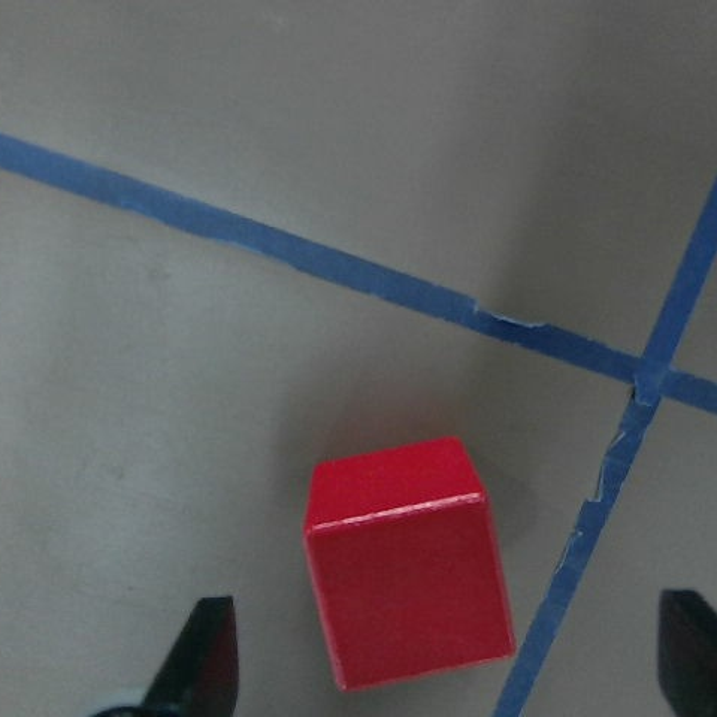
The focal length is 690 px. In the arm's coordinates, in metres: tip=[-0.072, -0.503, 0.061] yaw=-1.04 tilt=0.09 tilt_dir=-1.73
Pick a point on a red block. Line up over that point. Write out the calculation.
Red block: pixel (399, 526)
Where the gripper would land: (431, 570)
Error right in the picture ~ -0.008 m
Error up in the picture ~ 0.012 m
Picture right, in the arm's axes = (cos(yaw), sin(yaw)) = (cos(-1.04), sin(-1.04)) = (0.506, -0.862)
Picture up, in the arm's axes = (-sin(yaw), cos(yaw)) = (0.862, 0.506)
Move = error right * picture right + error up * picture up = -0.008 * (0.506, -0.862) + 0.012 * (0.862, 0.506) = (0.006, 0.013) m
Goal = tip + move = (-0.072, -0.503) + (0.006, 0.013) = (-0.066, -0.490) m
Length of the move = sqrt(0.006**2 + 0.013**2) = 0.014 m
Lined up already (within 0.02 m)? 0.014 < 0.02, so yes
